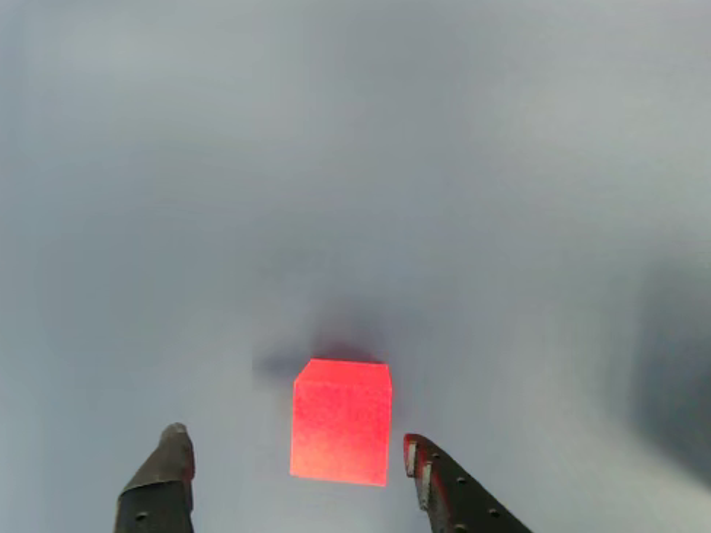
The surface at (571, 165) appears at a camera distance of 17.1 cm.
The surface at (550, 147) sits 17.1 cm from the camera.
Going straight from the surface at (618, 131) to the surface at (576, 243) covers 5.2 cm.
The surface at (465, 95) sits 17.4 cm from the camera.
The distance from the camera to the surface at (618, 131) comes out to 17.0 cm.
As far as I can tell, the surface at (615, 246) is 16.9 cm from the camera.
